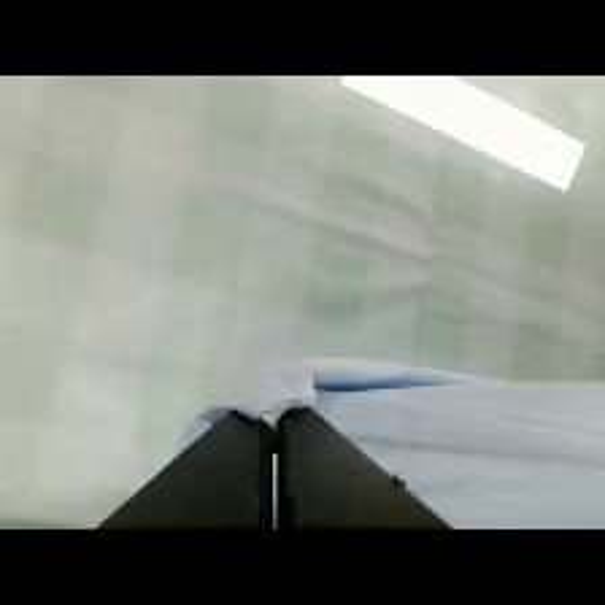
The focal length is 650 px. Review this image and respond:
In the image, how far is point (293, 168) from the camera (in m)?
0.361

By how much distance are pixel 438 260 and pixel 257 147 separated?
129 millimetres

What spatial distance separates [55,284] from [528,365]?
0.289 m

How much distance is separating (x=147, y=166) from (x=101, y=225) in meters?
0.039

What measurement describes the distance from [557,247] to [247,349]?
0.231 m

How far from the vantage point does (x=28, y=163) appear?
0.306 meters

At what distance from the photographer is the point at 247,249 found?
1.135 feet

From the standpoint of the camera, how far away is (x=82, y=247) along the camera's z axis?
31.2 centimetres

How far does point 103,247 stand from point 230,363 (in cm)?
8.6

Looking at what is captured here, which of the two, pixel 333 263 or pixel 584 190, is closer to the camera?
pixel 333 263

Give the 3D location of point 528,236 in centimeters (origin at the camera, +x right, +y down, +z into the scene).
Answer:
(16.1, -5.0, 42.3)

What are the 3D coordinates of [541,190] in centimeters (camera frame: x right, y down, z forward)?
(17.3, -8.1, 43.1)

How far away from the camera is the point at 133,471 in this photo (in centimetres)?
31.0

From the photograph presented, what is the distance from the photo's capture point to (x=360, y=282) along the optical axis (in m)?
0.371

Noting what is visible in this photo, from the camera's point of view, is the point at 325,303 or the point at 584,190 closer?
the point at 325,303

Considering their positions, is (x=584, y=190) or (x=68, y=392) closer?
(x=68, y=392)

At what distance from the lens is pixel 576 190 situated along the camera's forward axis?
0.443 m

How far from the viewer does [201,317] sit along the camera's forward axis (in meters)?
0.332

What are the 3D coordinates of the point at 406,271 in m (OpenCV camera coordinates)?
(0.074, -0.024, 0.384)

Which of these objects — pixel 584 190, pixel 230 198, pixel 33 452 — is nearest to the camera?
pixel 33 452

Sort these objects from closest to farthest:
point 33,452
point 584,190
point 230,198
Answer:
point 33,452
point 230,198
point 584,190

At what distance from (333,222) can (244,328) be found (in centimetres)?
8.1

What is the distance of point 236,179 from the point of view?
347 millimetres
